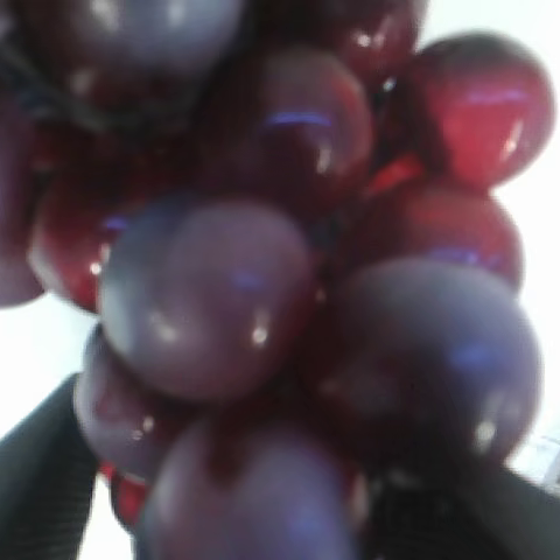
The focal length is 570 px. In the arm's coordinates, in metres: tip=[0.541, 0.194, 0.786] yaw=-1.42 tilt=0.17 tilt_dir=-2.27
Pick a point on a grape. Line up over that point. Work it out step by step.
Grape: at (285, 123)
Where the gripper would land: (220, 353)
Gap right in the image ≈ 0.004 m
Gap up in the image ≈ 0.065 m
Image right, in the arm's axes = (cos(yaw), sin(yaw)) = (cos(-1.42), sin(-1.42)) = (0.150, -0.989)
Image up, in the arm's axes = (-sin(yaw), cos(yaw)) = (0.989, 0.150)
Move = gap right * image right + gap up * image up = 0.004 * (0.150, -0.989) + 0.065 * (0.989, 0.150) = (0.065, 0.006) m
Target = tip + move = (0.541, 0.194) + (0.065, 0.006) = (0.606, 0.200) m
Length of the move = sqrt(0.065^2 + 0.006^2) = 0.065 m
Lined up to begin with (within 0.02 m)? 0.065 >= 0.02, so no
